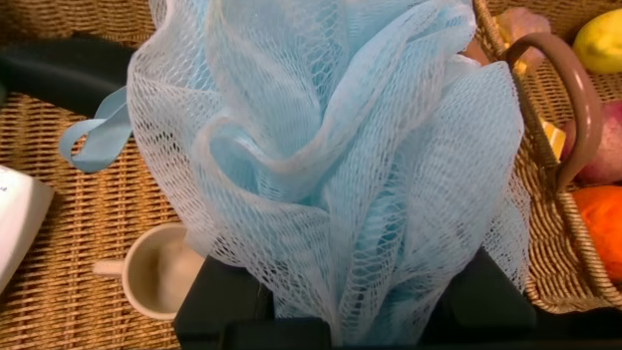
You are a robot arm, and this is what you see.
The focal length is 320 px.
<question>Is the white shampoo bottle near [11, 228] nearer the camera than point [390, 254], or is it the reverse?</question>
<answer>point [390, 254]</answer>
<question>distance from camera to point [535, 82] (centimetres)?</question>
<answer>36.8 cm</answer>
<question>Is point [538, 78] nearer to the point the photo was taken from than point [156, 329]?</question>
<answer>no</answer>
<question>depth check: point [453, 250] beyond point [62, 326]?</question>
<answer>no</answer>
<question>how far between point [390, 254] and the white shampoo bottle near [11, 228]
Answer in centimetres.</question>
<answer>23.2 cm</answer>
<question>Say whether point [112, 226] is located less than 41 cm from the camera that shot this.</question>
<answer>yes</answer>
